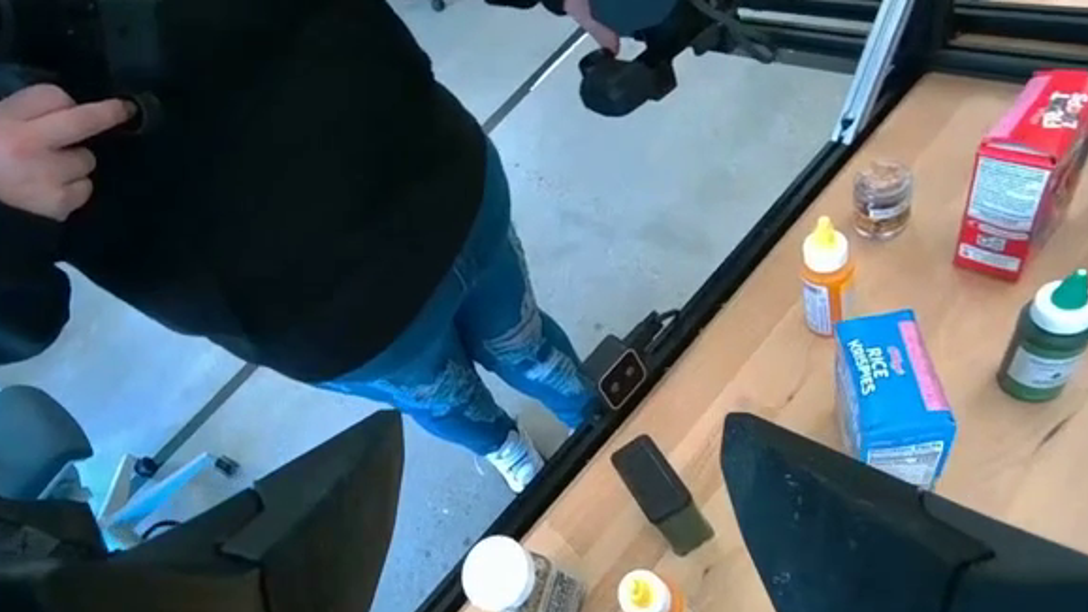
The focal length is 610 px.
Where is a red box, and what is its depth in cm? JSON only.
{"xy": [1034, 149], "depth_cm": 35.9}
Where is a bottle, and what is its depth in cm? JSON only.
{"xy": [1060, 317], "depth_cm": 33.3}
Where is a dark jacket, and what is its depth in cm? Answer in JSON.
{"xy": [273, 225], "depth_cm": 50.5}
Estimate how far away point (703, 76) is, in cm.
201.7
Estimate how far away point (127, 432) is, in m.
2.284
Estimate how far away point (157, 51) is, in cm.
41.6
